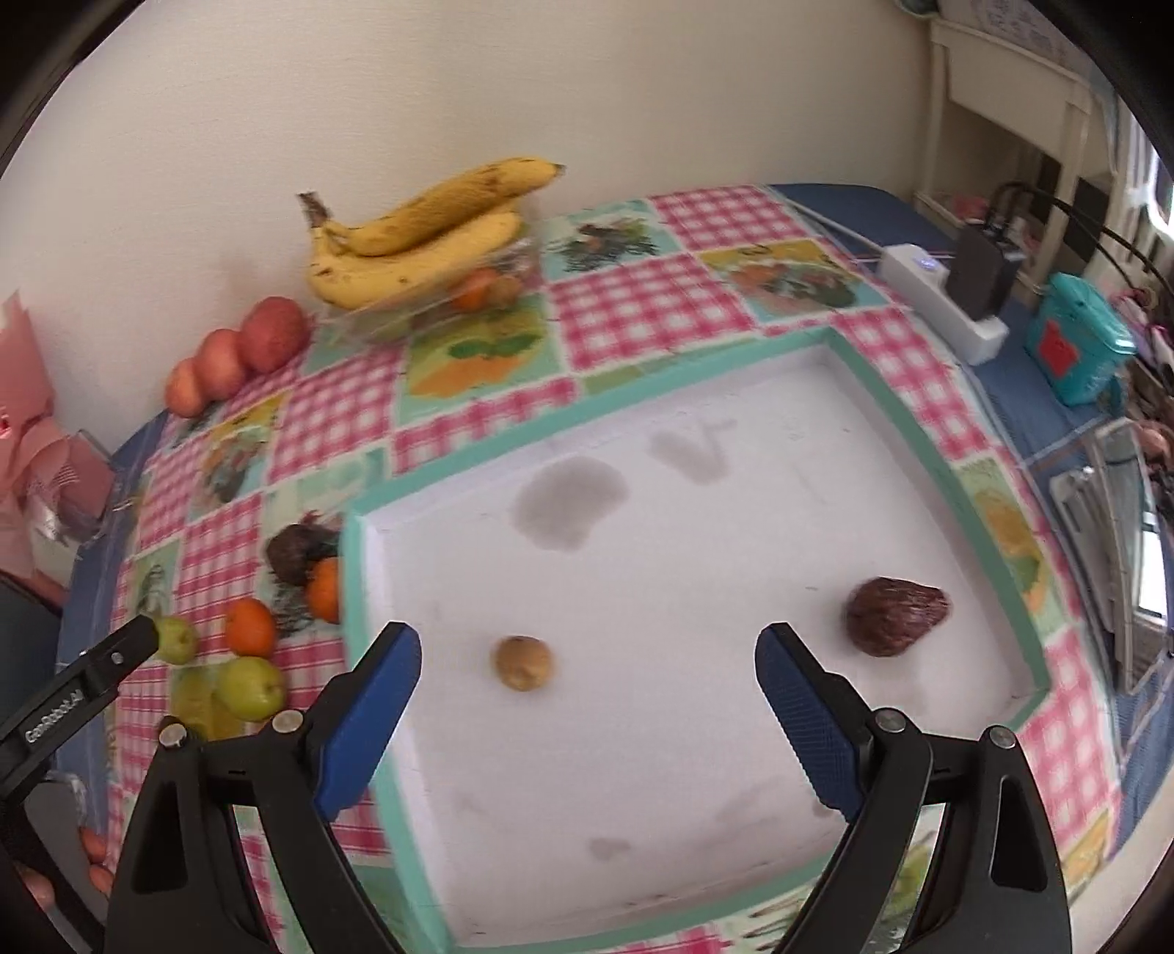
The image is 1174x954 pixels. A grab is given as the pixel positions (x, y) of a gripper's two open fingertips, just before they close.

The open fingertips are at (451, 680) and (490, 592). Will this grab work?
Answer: No

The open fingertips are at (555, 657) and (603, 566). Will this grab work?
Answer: No

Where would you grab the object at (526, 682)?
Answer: [[506, 712], [552, 620]]

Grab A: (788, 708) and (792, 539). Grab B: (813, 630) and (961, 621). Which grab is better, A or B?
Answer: B

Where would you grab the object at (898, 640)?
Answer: [[889, 566], [895, 684]]

